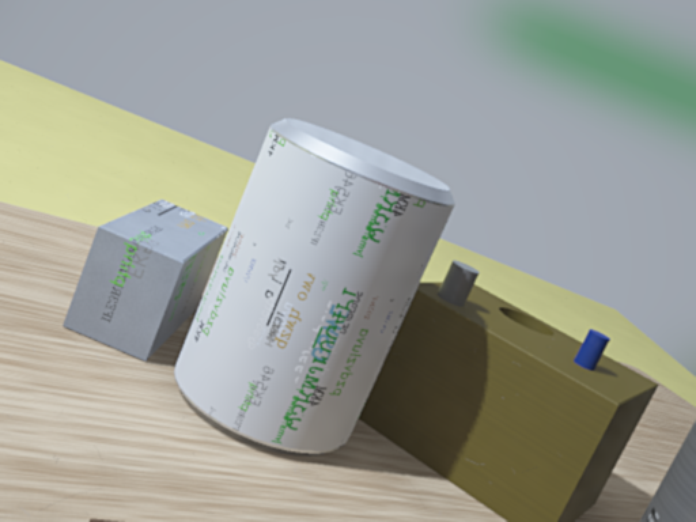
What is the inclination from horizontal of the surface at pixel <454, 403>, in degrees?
Approximately 90°
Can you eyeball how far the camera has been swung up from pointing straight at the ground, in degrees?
Approximately 78°
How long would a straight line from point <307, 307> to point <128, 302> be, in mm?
Approximately 82 millimeters
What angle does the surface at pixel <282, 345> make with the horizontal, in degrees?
Approximately 90°
